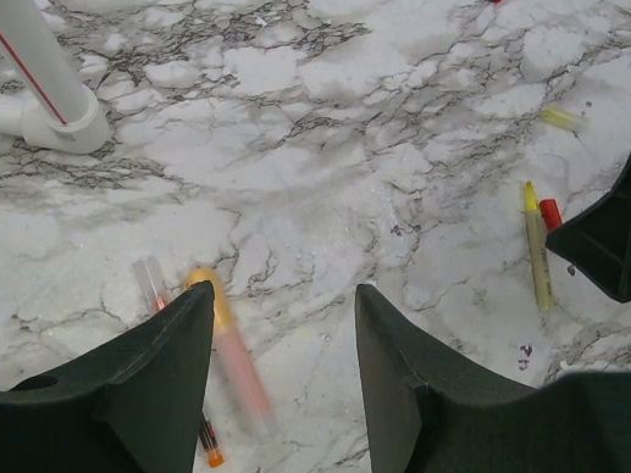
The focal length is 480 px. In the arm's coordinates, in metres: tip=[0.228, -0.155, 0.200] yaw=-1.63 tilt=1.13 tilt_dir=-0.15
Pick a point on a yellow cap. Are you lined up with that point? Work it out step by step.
Yellow cap: pixel (222, 313)
Where the gripper would land if lowered straight down: (244, 328)
Error right in the image ≈ -0.016 m
Error up in the image ≈ 0.009 m
Image right, in the arm's axes = (cos(yaw), sin(yaw)) = (cos(-1.63), sin(-1.63)) = (-0.059, -0.998)
Image up, in the arm's axes = (-sin(yaw), cos(yaw)) = (0.998, -0.059)
Move = error right × image right + error up × image up = -0.016 × (-0.059, -0.998) + 0.009 × (0.998, -0.059) = (0.010, 0.015) m
New position = tip + move = (0.228, -0.155) + (0.010, 0.015) = (0.238, -0.140) m
Length of the move = √(0.010² + 0.015²) = 0.018 m
Lined up (within 0.02 m)? 0.018 < 0.02, so yes
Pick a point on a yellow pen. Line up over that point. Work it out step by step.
Yellow pen: pixel (542, 283)
Where the gripper would land if lowered straight down: (244, 328)
Error right in the image ≈ 0.228 m
Error up in the image ≈ 0.037 m
Image right, in the arm's axes = (cos(yaw), sin(yaw)) = (cos(-1.63), sin(-1.63)) = (-0.059, -0.998)
Image up, in the arm's axes = (-sin(yaw), cos(yaw)) = (0.998, -0.059)
Move = error right × image right + error up × image up = 0.228 × (-0.059, -0.998) + 0.037 × (0.998, -0.059) = (0.023, -0.230) m
New position = tip + move = (0.228, -0.155) + (0.023, -0.230) = (0.251, -0.385) m
Length of the move = √(0.023² + (-0.230)²) = 0.231 m
Lined up before the move (within 0.02 m)? 0.231 ≥ 0.02, so no
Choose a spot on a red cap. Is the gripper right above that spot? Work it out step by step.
Red cap: pixel (548, 206)
Where the gripper would land if lowered straight down: (244, 328)
Error right in the image ≈ 0.240 m
Error up in the image ≈ 0.098 m
Image right, in the arm's axes = (cos(yaw), sin(yaw)) = (cos(-1.63), sin(-1.63)) = (-0.059, -0.998)
Image up, in the arm's axes = (-sin(yaw), cos(yaw)) = (0.998, -0.059)
Move = error right × image right + error up × image up = 0.240 × (-0.059, -0.998) + 0.098 × (0.998, -0.059) = (0.084, -0.245) m
New position = tip + move = (0.228, -0.155) + (0.084, -0.245) = (0.312, -0.400) m
Length of the move = √(0.084² + (-0.245)²) = 0.259 m
Lined up (within 0.02 m)? 0.259 ≥ 0.02, so no
